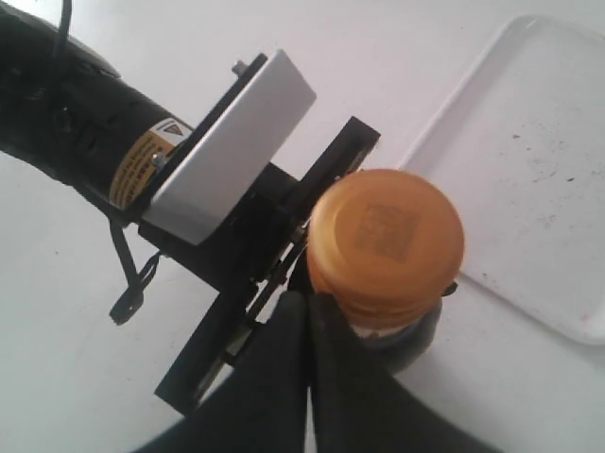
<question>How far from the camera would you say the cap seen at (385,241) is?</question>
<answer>Around 11.7 cm.</answer>
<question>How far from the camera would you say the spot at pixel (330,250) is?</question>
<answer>Around 11.8 cm.</answer>
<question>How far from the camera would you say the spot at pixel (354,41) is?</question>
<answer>Around 46.5 cm.</answer>
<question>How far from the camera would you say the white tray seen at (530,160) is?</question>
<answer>Around 39.5 cm.</answer>
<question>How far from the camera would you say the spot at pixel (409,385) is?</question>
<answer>Around 33.3 cm.</answer>
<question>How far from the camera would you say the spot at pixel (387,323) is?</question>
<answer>Around 12.4 cm.</answer>
